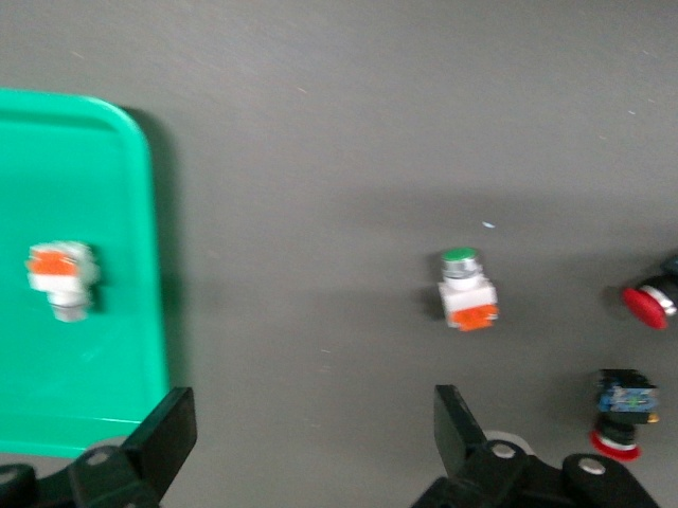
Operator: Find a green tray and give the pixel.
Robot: (138,265)
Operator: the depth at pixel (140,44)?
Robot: around 296 mm
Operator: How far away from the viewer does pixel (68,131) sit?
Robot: around 317 mm
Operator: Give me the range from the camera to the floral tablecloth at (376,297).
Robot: no floral tablecloth visible
